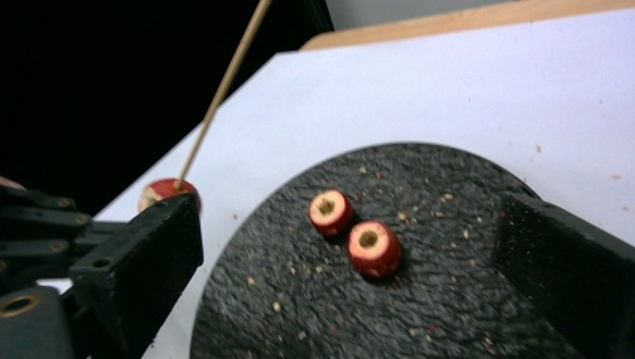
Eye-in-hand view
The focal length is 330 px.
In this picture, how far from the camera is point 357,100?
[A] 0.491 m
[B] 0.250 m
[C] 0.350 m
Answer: [C]
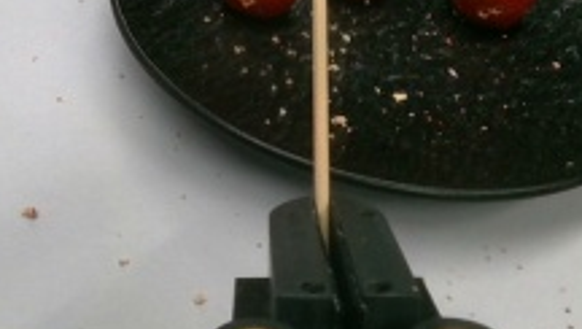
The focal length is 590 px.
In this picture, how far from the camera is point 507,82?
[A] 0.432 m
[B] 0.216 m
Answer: [B]
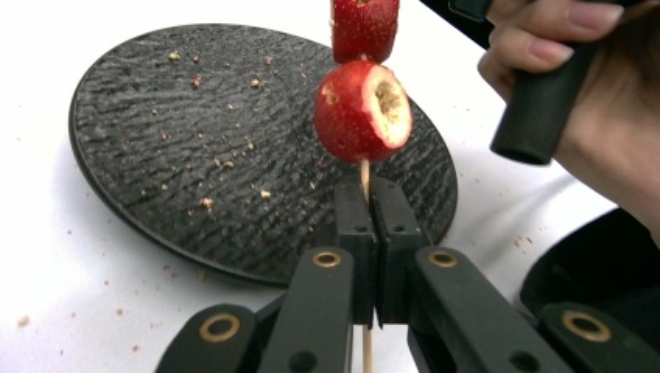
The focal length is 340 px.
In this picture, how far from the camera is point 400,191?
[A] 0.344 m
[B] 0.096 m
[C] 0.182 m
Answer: [B]
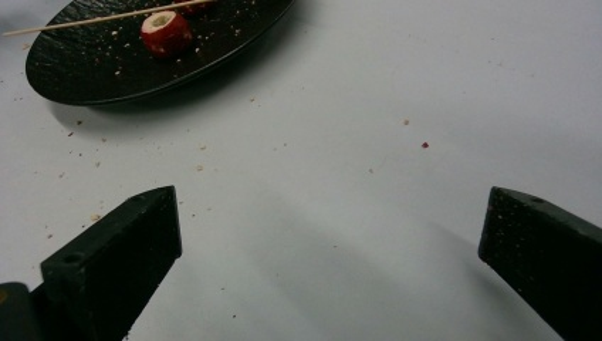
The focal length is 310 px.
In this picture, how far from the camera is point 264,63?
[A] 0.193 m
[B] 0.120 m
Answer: [A]
